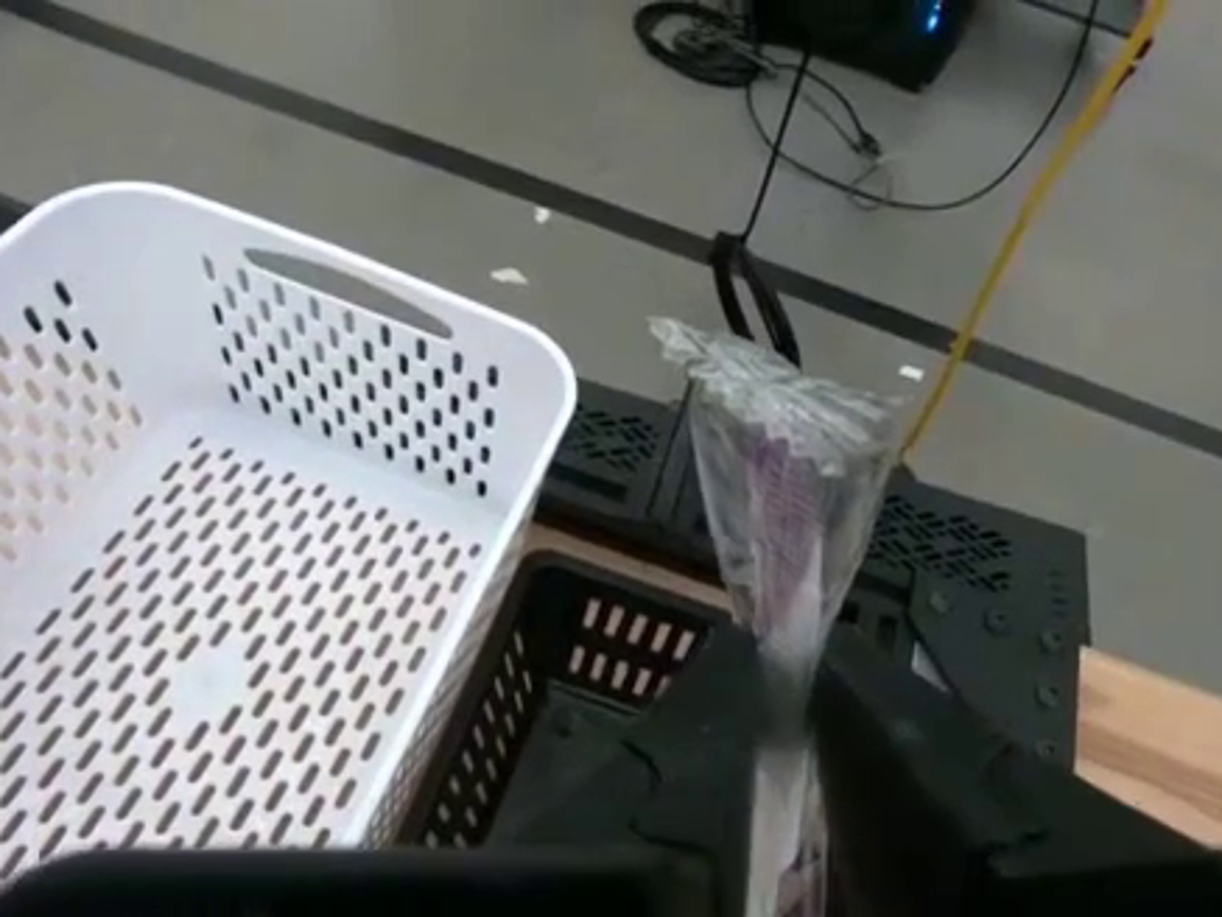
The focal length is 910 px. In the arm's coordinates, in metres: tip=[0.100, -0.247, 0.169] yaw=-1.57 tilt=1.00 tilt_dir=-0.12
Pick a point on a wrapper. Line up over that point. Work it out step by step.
Wrapper: pixel (778, 658)
Spot straight below the gripper: (780, 660)
Error right in the picture: about -0.002 m
Error up in the picture: about -0.004 m
Picture right, in the arm's axes = (cos(yaw), sin(yaw)) = (cos(-1.57), sin(-1.57)) = (0.001, -1.000)
Picture up, in the arm's axes = (-sin(yaw), cos(yaw)) = (1.000, 0.001)
Move = error right * picture right + error up * picture up = -0.002 * (0.001, -1.000) + (-0.004) * (1.000, 0.001) = (-0.004, 0.002) m
Target = tip + move = (0.100, -0.247) + (-0.004, 0.002) = (0.096, -0.245) m
Distance to move = sqrt((-0.004)^2 + 0.002^2) = 0.004 m
Already lined up (within 0.02 m)? 0.004 < 0.02, so yes
